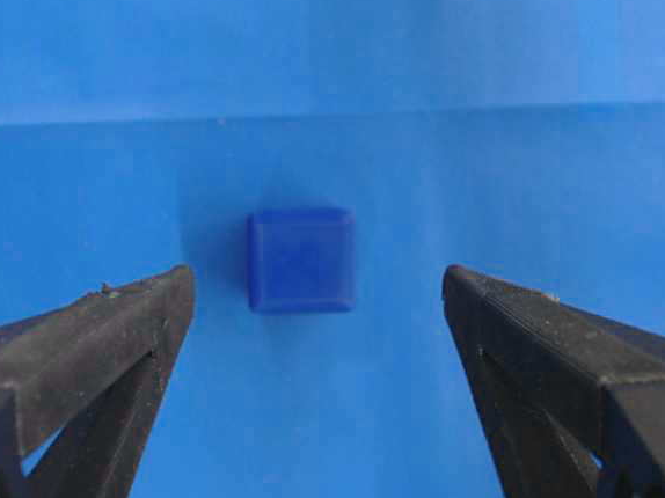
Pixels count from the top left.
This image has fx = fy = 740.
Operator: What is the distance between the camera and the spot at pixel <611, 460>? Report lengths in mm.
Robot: 90 mm.
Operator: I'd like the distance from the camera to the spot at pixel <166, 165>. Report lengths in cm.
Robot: 30.3 cm.
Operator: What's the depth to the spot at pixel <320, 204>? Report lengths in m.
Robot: 0.309 m.
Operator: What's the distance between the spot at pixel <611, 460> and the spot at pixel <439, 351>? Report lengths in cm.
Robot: 23.0 cm.
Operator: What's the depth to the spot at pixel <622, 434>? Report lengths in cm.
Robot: 8.8 cm.
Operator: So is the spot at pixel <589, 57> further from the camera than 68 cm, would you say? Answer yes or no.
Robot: No.
